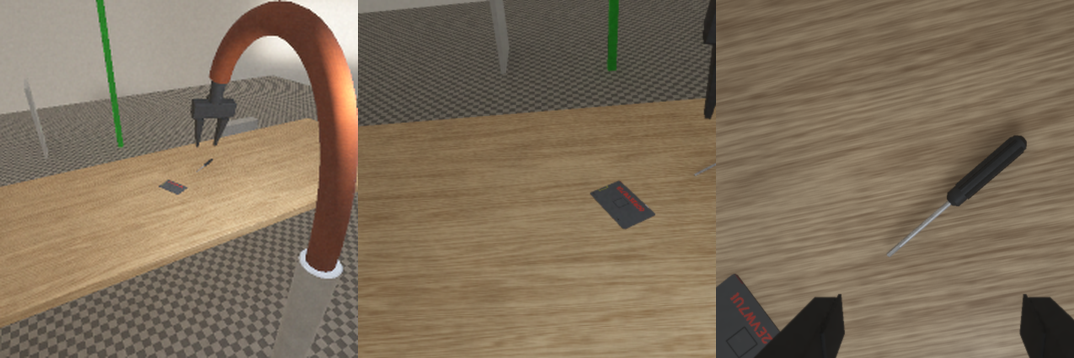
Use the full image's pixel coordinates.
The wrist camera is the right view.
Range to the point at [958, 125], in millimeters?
192 millimeters
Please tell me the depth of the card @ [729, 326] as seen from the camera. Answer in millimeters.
219 millimeters
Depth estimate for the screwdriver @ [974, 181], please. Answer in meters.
0.18 meters
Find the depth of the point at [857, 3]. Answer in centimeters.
20 centimeters
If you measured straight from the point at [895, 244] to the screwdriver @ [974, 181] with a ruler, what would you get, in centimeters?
7 centimeters
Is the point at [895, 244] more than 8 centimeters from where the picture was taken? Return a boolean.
true
